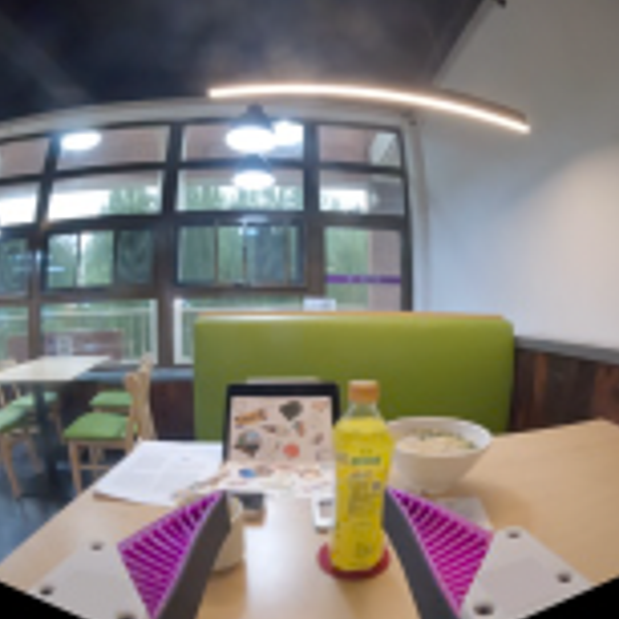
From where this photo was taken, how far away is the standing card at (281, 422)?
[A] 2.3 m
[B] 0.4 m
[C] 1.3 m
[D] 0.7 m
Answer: [D]
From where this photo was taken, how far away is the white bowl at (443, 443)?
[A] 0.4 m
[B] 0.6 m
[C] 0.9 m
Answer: [B]
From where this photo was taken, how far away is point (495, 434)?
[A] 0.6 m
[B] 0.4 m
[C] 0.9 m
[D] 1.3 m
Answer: [D]
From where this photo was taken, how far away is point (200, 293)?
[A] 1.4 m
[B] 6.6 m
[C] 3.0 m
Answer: [C]
